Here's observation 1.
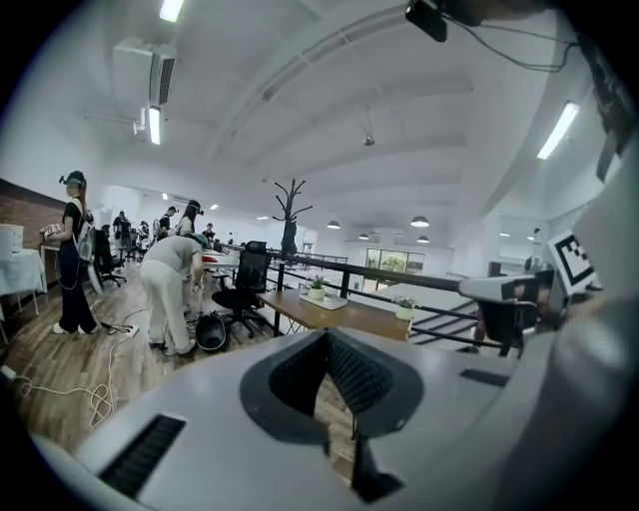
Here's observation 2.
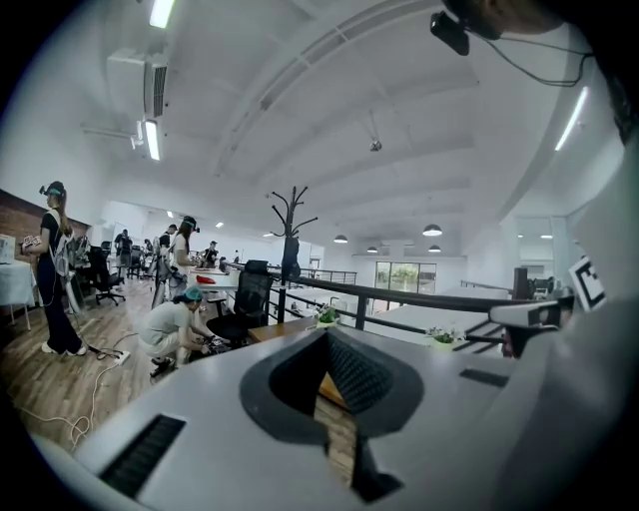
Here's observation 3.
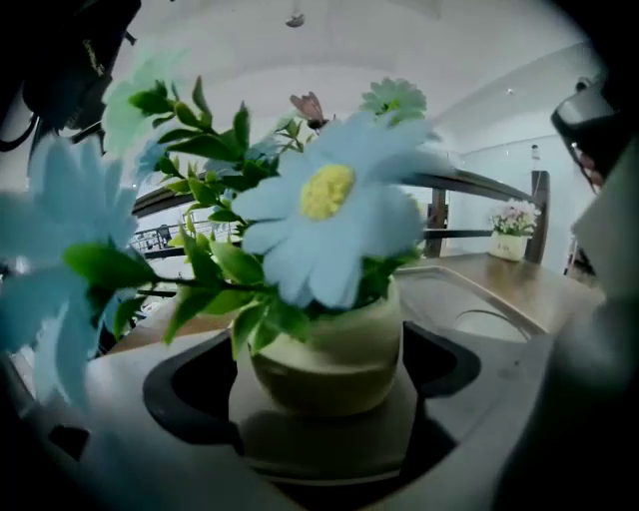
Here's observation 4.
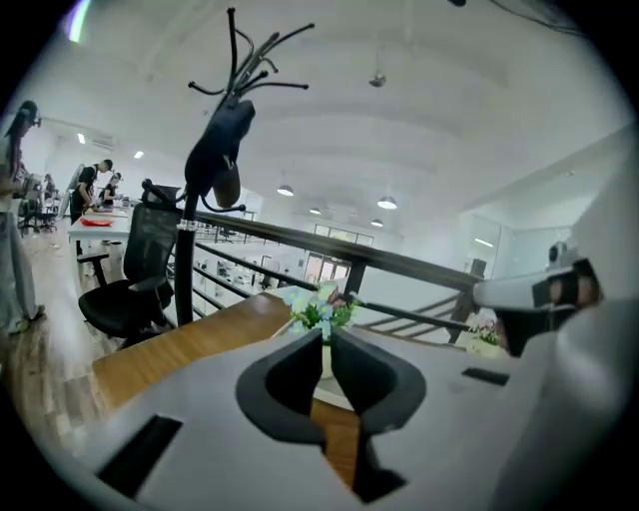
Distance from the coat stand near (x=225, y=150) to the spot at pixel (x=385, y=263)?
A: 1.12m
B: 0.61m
B: 0.61m
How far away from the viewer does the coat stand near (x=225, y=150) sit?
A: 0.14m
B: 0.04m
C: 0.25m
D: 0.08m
C: 0.25m
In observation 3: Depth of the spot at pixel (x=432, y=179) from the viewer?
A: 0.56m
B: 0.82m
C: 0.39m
C: 0.39m
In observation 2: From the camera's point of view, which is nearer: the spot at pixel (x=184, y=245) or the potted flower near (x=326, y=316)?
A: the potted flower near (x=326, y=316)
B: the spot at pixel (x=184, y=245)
A: the potted flower near (x=326, y=316)
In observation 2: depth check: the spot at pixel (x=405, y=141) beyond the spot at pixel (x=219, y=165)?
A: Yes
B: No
B: No
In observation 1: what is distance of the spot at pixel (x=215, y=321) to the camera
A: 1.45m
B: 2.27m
A: 1.45m
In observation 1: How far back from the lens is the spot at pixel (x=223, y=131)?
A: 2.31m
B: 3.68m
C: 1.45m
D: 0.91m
A: 2.31m
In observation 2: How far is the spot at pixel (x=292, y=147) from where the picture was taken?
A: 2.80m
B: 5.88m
A: 2.80m
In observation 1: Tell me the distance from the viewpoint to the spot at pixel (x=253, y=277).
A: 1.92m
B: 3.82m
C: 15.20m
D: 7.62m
A: 1.92m
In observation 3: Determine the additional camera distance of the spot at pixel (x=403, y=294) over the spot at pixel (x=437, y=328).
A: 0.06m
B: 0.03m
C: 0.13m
A: 0.06m
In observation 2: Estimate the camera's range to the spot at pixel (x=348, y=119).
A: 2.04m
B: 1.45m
A: 2.04m
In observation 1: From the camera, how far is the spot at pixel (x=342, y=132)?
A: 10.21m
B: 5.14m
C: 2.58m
C: 2.58m
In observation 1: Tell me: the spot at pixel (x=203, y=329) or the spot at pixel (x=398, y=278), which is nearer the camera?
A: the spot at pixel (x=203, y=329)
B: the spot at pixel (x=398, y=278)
B: the spot at pixel (x=398, y=278)
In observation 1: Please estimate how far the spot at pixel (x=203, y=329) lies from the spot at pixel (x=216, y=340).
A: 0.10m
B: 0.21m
B: 0.21m
